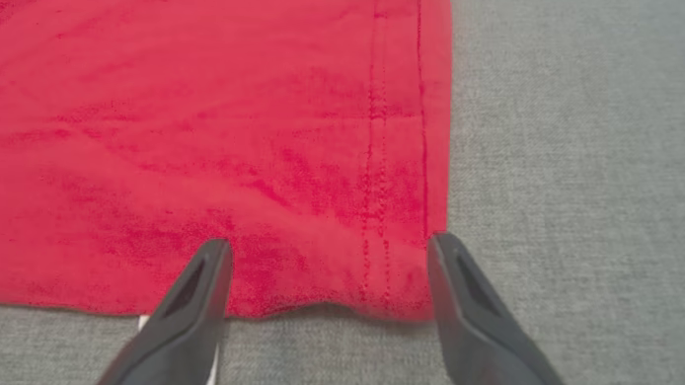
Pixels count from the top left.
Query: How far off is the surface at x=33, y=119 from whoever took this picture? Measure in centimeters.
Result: 17.6
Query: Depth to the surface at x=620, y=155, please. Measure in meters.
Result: 0.148
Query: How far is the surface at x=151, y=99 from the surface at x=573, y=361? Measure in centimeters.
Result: 15.7
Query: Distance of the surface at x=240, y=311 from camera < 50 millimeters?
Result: nope
